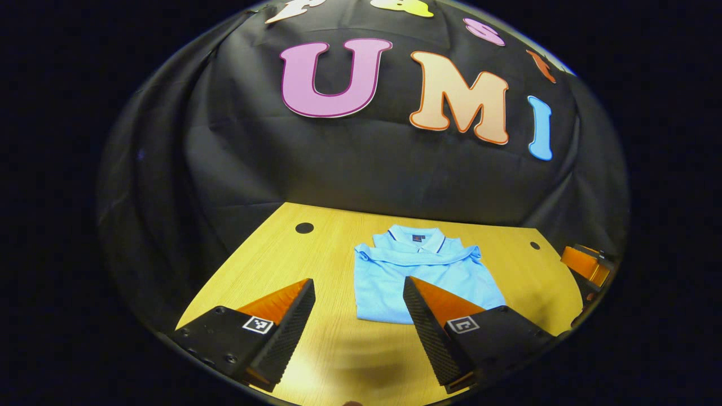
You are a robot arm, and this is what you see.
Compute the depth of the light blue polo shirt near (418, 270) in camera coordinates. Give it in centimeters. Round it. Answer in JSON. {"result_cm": 36}
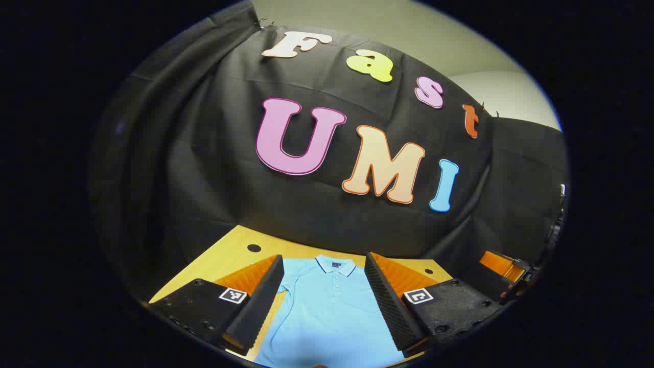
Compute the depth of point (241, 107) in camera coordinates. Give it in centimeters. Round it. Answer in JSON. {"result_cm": 51}
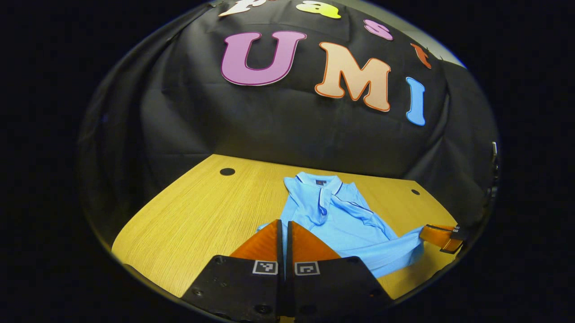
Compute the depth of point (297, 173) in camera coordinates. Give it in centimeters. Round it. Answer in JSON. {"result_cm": 52}
